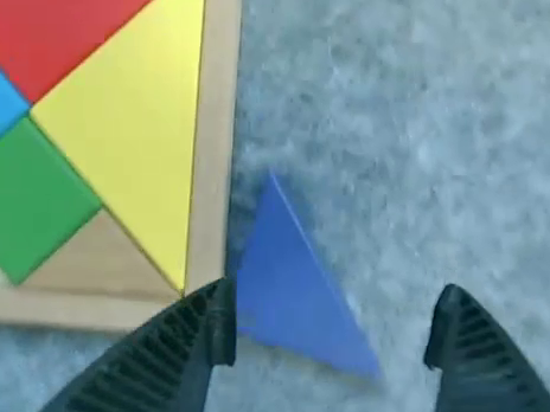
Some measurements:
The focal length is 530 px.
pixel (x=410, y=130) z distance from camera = 6 in.
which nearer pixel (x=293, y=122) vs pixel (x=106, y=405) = Pixel (x=106, y=405).
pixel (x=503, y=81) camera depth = 6 in.
